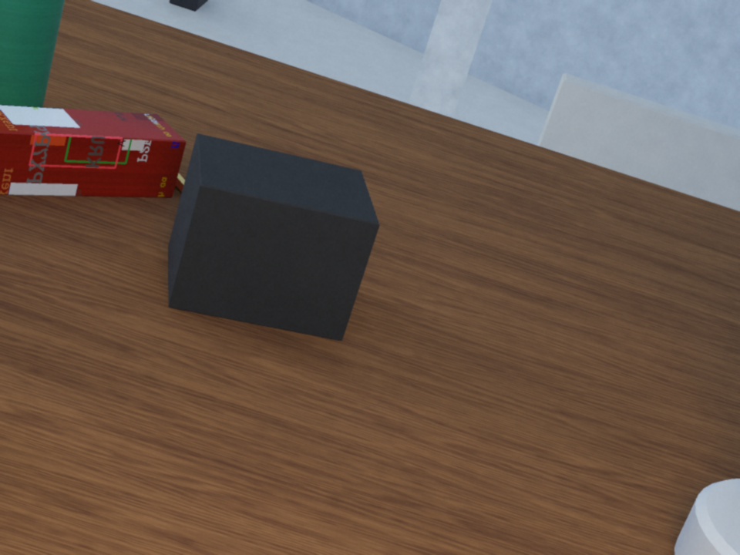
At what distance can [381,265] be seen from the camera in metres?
0.888

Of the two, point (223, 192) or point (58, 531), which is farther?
point (223, 192)

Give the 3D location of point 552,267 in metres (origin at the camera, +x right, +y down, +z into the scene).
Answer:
(0.130, -0.007, 0.975)

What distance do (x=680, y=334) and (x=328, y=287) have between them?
0.964 ft

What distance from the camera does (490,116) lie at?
4.057m

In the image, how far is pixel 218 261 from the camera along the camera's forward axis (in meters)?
0.742

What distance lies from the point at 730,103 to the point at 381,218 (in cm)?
325.6

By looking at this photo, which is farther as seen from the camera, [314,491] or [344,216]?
[344,216]

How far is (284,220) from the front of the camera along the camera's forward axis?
0.736 meters

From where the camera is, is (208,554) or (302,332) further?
(302,332)

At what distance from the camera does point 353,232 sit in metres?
0.745

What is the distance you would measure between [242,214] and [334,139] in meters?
0.363

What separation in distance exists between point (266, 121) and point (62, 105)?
170 millimetres

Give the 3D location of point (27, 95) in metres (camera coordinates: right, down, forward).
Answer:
(-0.225, -0.120, 0.895)

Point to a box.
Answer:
(270, 238)

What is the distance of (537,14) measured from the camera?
424.7 cm

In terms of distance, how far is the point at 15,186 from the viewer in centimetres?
81.8

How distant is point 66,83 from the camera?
1.020 meters
